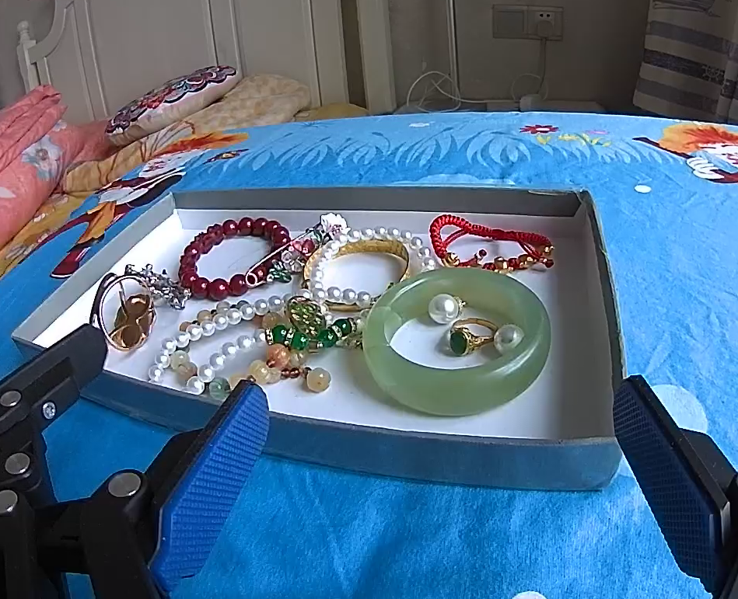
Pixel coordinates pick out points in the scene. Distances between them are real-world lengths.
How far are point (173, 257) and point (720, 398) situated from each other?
1.078 ft

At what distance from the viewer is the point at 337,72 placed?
117.3 cm

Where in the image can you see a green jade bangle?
(456, 341)

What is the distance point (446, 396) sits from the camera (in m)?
0.172

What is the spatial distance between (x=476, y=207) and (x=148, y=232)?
22.7cm

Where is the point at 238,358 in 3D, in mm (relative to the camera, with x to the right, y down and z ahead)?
(-63, 28, 223)

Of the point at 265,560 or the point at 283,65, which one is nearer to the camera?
the point at 265,560

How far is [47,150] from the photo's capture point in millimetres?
1015

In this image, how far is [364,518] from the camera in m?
0.151

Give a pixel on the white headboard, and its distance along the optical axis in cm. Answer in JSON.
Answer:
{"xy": [192, 3], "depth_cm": 114.7}

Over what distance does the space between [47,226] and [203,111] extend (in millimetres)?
451

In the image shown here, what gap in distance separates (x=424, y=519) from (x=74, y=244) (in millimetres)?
383

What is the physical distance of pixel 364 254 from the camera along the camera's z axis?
278mm

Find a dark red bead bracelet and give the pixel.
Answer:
[235, 255]

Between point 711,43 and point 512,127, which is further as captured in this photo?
point 711,43

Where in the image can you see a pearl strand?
(223, 341)

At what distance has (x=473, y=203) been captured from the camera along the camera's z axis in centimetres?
27.2

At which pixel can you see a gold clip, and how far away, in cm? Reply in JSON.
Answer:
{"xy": [130, 322], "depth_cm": 24.3}

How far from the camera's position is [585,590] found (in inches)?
4.51

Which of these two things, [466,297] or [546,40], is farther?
[546,40]

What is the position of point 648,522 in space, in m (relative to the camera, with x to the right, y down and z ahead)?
(0.088, 0.077, 0.126)

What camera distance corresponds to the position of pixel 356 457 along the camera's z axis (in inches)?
6.24

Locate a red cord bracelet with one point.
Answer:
[491, 244]
